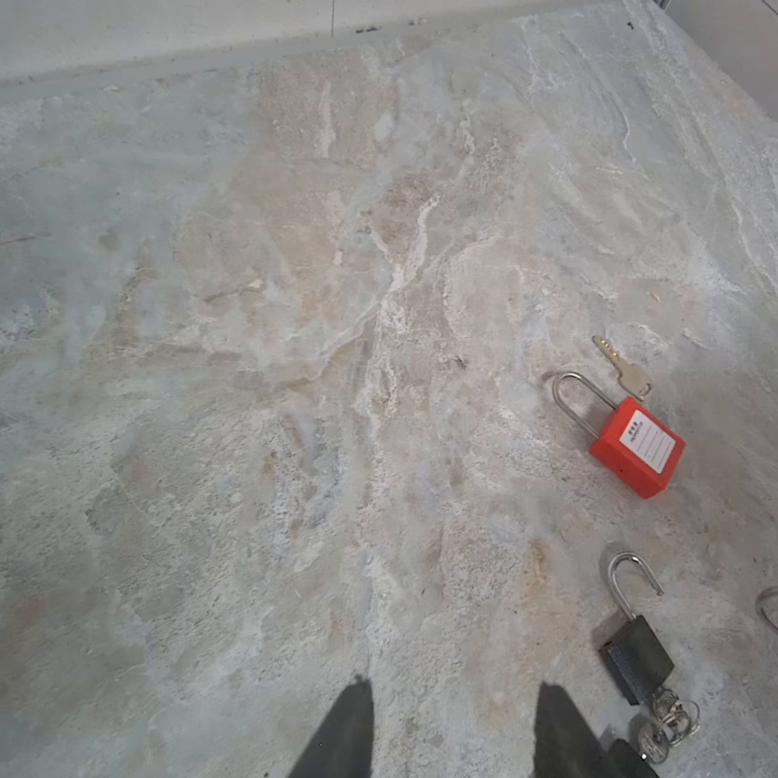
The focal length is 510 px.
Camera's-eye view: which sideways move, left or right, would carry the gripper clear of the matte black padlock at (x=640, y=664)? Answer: left
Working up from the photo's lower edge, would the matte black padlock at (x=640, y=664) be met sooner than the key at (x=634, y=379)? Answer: yes
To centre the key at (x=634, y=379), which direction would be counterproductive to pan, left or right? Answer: left
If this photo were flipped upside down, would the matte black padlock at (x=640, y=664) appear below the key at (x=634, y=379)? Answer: no
